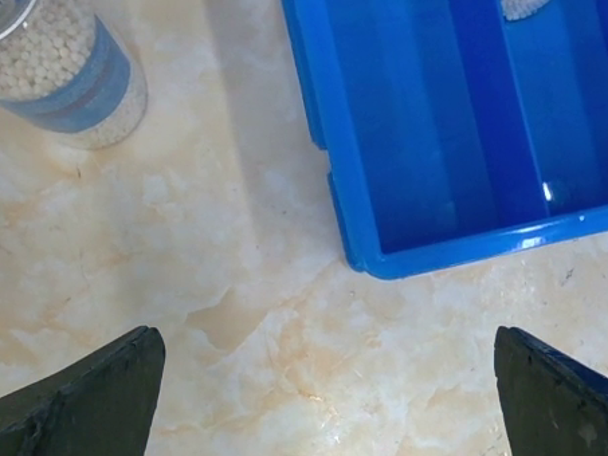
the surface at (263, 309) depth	31.1 centimetres.
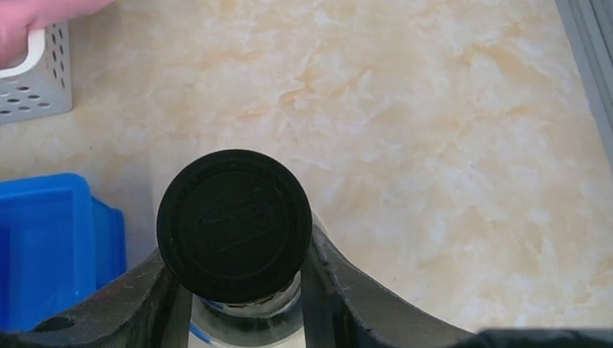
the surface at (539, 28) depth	40.3 centimetres.
